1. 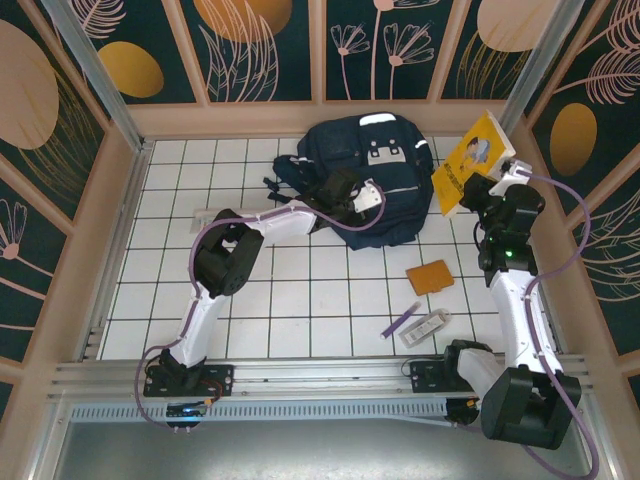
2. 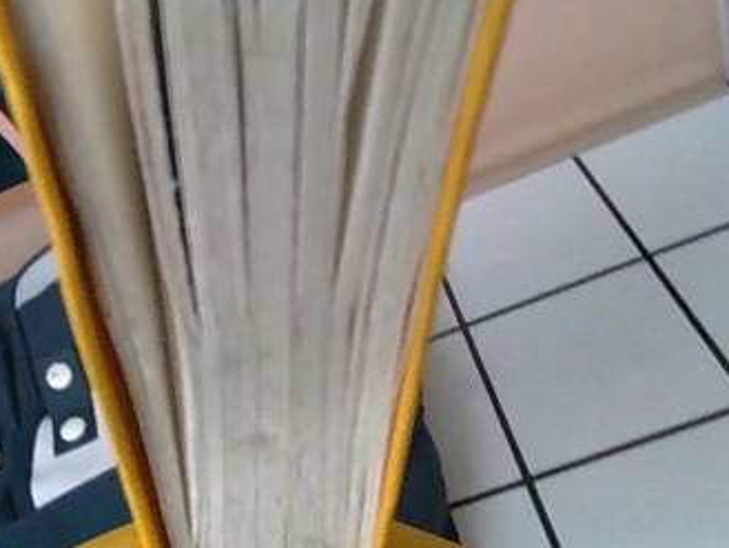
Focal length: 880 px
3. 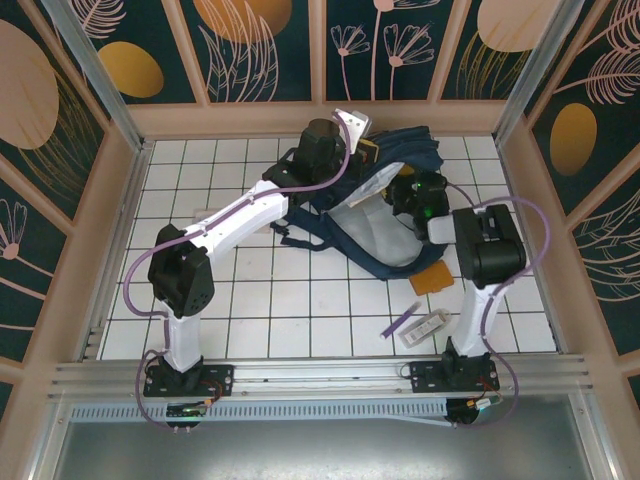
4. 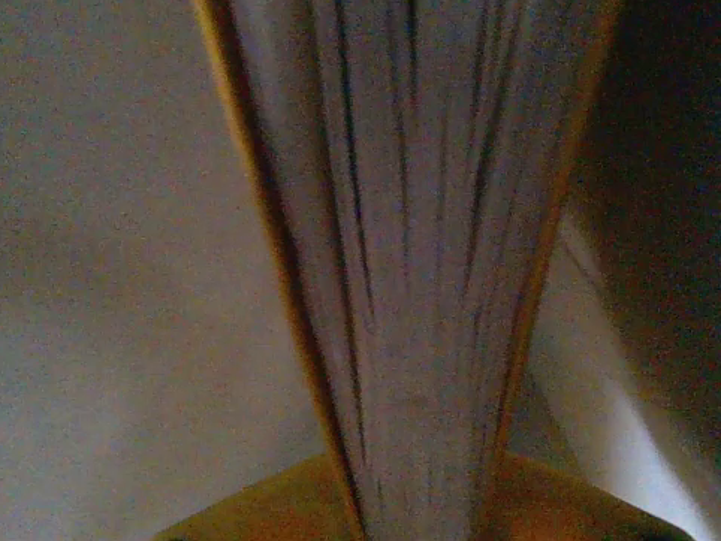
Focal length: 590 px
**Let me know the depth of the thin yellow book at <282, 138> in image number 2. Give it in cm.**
5.3

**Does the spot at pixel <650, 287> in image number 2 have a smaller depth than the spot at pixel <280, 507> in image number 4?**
No.

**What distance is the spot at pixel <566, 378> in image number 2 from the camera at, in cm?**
44.0

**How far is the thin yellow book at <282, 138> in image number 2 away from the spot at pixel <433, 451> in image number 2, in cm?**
36.1

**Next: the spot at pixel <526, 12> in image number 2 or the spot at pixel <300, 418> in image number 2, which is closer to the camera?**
spot at pixel <300, 418> in image number 2

